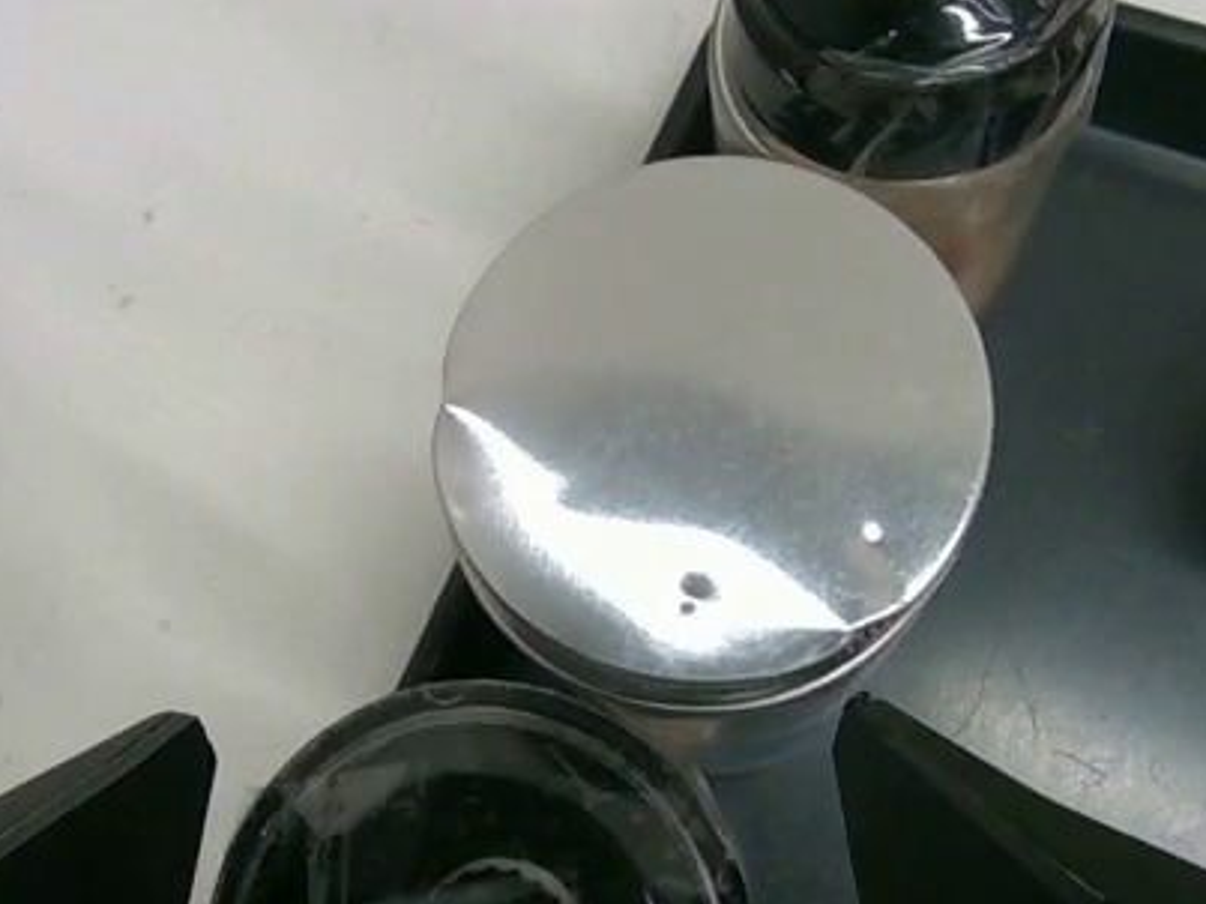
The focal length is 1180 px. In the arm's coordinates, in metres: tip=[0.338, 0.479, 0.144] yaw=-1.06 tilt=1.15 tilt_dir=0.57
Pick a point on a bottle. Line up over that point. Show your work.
Bottle: at (917, 16)
Spot straight below the gripper: (519, 734)
Gap right in the picture ≈ 0.058 m
Gap up in the picture ≈ 0.100 m
Picture right, in the arm's axes = (cos(yaw), sin(yaw)) = (cos(-1.06), sin(-1.06)) = (0.489, -0.872)
Picture up, in the arm's axes = (-sin(yaw), cos(yaw)) = (0.872, 0.489)
Move = gap right × picture right + gap up × picture up = 0.058 × (0.489, -0.872) + 0.100 × (0.872, 0.489) = (0.116, -0.002) m
Target = tip + move = (0.338, 0.479) + (0.116, -0.002) = (0.454, 0.477) m
Length of the move = √(0.116² + (-0.002)²) = 0.116 m
Already lined up (within 0.02 m)? 0.116 ≥ 0.02, so no
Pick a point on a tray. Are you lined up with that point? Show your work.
Tray: at (1147, 645)
Spot straight below the gripper: (519, 734)
Gap right in the picture ≈ 0.115 m
Gap up in the picture ≈ 0.031 m
Picture right, in the arm's axes = (cos(yaw), sin(yaw)) = (cos(-1.06), sin(-1.06)) = (0.489, -0.872)
Picture up, in the arm's axes = (-sin(yaw), cos(yaw)) = (0.872, 0.489)
Move = gap right × picture right + gap up × picture up = 0.115 × (0.489, -0.872) + 0.031 × (0.872, 0.489) = (0.083, -0.085) m
Target = tip + move = (0.338, 0.479) + (0.083, -0.085) = (0.421, 0.394) m
Length of the move = √(0.083² + (-0.085)²) = 0.119 m
Lined up (within 0.02 m)? 0.119 ≥ 0.02, so no
